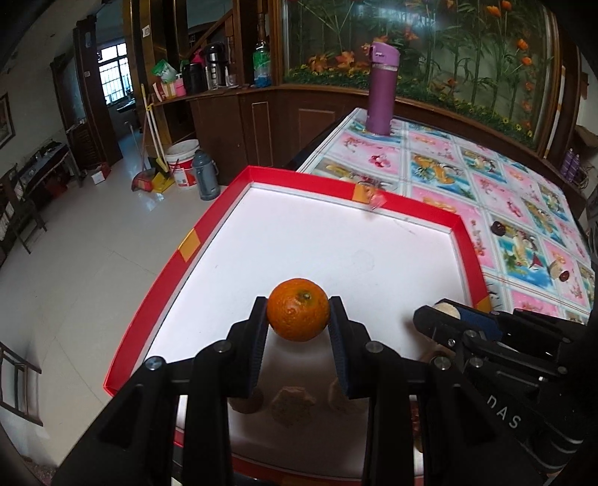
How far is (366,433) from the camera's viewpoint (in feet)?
0.340

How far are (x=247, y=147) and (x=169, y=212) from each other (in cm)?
72.3

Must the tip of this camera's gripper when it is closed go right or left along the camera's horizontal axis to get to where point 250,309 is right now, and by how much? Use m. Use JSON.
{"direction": "left", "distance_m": 0.034}

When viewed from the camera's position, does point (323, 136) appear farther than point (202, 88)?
No

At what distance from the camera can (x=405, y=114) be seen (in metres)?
1.012

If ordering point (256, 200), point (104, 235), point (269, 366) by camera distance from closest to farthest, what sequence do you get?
point (269, 366)
point (256, 200)
point (104, 235)

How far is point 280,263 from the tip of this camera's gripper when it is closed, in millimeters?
69

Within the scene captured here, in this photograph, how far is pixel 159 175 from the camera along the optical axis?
5.657ft

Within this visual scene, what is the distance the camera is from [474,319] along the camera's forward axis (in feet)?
0.366

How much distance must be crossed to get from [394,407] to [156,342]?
16.2 centimetres

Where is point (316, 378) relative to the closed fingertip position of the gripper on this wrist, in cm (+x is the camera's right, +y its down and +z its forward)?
(1.3, 5.0, 0.0)

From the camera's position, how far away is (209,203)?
1.525m

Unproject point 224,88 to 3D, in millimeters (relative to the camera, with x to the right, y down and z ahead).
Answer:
(-482, -1060, 1220)

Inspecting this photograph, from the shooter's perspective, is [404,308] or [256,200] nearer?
[404,308]

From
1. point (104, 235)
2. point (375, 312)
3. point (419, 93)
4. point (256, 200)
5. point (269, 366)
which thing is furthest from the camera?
point (104, 235)

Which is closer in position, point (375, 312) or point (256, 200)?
point (375, 312)

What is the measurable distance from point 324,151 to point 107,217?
2045mm

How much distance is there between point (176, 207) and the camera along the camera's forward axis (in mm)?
1508

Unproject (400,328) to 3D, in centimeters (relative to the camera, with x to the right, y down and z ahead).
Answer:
(8.0, 6.3, 15.5)

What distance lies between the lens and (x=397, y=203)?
0.234m

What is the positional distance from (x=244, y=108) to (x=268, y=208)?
4.156 ft

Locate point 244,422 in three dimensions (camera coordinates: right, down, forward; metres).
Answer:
(-0.032, 0.109, 0.109)

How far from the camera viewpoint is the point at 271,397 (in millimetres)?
121

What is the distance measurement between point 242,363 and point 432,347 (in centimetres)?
13.9

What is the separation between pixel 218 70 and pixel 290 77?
56.4 cm

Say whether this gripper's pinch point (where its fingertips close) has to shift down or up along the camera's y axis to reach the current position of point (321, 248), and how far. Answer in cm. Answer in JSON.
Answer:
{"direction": "up", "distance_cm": 3.3}

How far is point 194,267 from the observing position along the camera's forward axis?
0.185 meters
